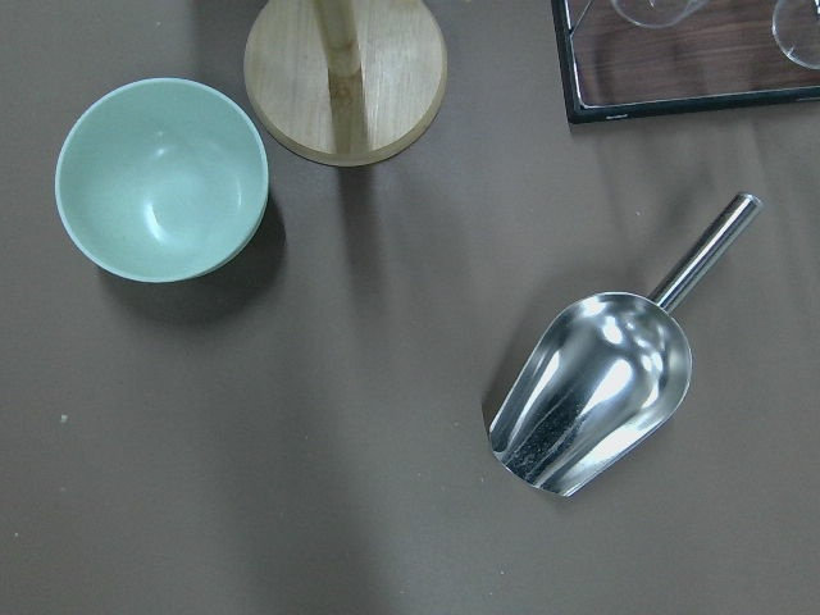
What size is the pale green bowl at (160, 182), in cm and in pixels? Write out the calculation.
Actual span ≈ 13.4 cm
Edges: (55, 180), (268, 180)
Apparent span = 268 − 55 = 213 px
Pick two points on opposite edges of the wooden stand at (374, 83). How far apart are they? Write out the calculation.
Actual span ≈ 14.5 cm
Edges: (246, 83), (445, 83)
Apparent span = 445 − 246 = 199 px
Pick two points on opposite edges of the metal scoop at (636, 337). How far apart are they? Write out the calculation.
Actual span ≈ 8.3 cm
Edges: (595, 296), (686, 387)
Apparent span = √((686 − 595)² + (387 − 296)²) = 129 px
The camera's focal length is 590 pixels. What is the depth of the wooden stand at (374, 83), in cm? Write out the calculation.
Distance from the camera = focal length × actual span ÷ apparent span = 590 × 14.5 ÷ 199 = 43.0 cm
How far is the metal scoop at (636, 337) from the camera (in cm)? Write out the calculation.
Distance from the camera = focal length × actual span ÷ apparent span = 590 × 8.3 ÷ 129 = 38.0 cm
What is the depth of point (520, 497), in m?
0.414
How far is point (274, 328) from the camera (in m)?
0.424
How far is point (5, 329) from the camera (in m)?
0.420
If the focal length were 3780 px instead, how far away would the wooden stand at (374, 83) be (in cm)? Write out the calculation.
Distance from the camera = focal length × actual span ÷ apparent span = 3780 × 14.5 ÷ 199 = 275.4 cm
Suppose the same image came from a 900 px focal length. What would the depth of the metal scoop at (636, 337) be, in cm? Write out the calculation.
Distance from the camera = focal length × actual span ÷ apparent span = 900 × 8.3 ÷ 129 = 57.9 cm
